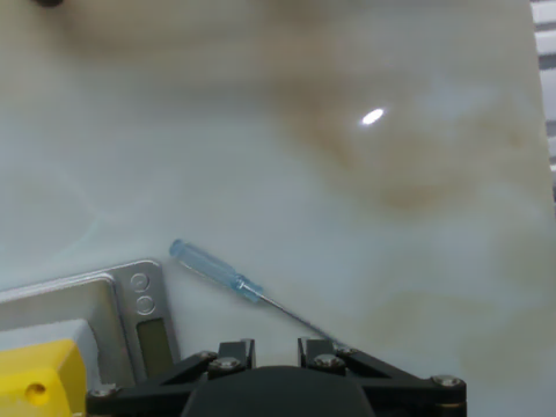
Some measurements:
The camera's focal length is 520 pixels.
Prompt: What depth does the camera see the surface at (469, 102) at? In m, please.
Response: 0.31 m or so.

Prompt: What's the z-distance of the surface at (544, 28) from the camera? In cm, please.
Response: I'd estimate 31 cm.

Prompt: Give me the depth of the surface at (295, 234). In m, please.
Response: About 0.30 m from the camera.

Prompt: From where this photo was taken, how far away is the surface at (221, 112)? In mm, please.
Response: Estimated at 285 mm.

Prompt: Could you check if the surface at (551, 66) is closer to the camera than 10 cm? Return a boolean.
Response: false

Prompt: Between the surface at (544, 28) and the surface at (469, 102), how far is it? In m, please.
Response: 0.07 m or so.

